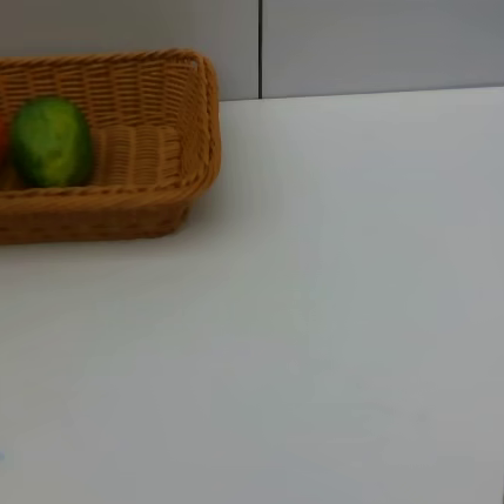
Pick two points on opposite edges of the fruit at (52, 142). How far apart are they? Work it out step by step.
Physical size: about 5.8 cm
Opposite edges: (12, 142), (91, 142)
Size in the image = 91 - 12 = 79 px
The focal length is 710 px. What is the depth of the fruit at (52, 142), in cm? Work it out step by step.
Distance = focal length * physical size / size in the image = 710 * 5.8 / 79 = 52.1 cm
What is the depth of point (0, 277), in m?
0.516
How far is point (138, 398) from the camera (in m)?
0.434
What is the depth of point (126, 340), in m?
0.467
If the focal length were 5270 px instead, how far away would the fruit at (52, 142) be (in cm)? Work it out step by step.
Distance = focal length * physical size / size in the image = 5270 * 5.8 / 79 = 386.9 cm
